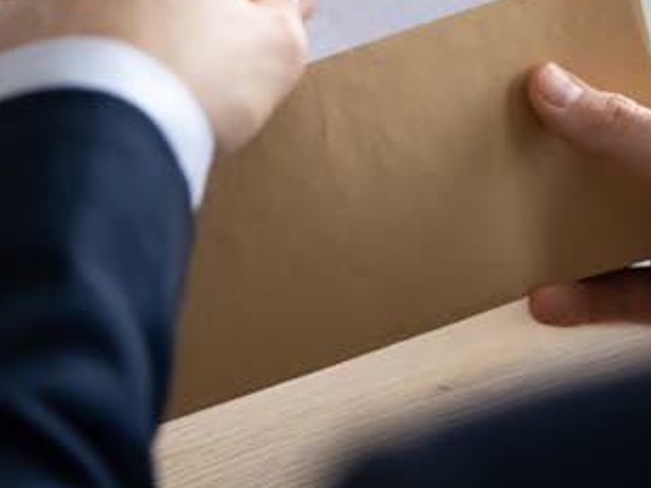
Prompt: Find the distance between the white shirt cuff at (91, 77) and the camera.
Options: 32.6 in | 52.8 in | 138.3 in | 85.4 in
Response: 32.6 in

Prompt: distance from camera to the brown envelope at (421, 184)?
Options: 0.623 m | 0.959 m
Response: 0.959 m

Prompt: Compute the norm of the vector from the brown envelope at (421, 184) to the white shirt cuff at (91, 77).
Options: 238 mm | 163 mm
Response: 163 mm

